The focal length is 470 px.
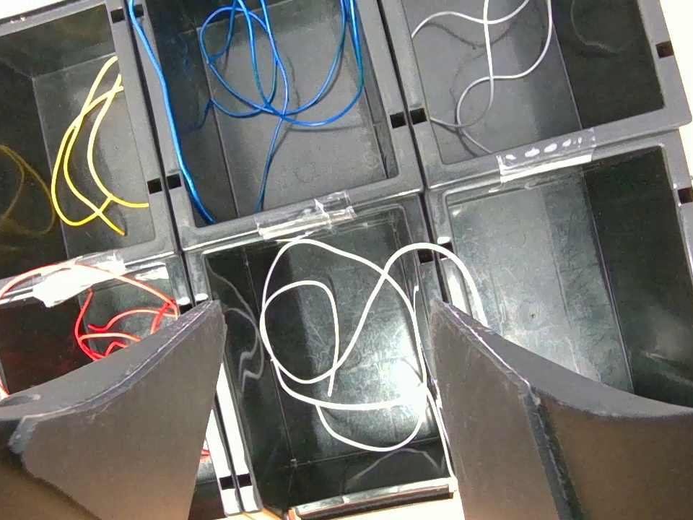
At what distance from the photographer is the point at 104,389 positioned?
0.258ft

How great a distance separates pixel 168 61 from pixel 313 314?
16.9 cm

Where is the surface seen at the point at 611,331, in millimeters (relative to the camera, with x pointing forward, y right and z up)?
(294, 164, -44)

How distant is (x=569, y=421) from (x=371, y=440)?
0.847 feet

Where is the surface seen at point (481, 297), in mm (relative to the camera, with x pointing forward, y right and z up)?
(297, 85, -23)

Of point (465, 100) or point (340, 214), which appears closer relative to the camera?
point (340, 214)

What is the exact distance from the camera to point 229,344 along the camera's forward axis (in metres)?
0.24

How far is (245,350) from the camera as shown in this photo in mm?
260

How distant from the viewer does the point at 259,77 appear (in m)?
0.30

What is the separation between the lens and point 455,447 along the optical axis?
0.12 m

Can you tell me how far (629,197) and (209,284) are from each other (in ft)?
0.76

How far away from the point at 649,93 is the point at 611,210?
0.259 feet

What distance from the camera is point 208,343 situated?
133 mm

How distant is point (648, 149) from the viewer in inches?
8.73

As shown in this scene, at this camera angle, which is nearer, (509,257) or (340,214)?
(340,214)

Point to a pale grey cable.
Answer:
(489, 66)

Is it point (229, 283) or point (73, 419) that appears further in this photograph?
point (229, 283)

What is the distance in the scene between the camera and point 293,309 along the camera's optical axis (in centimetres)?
30.3
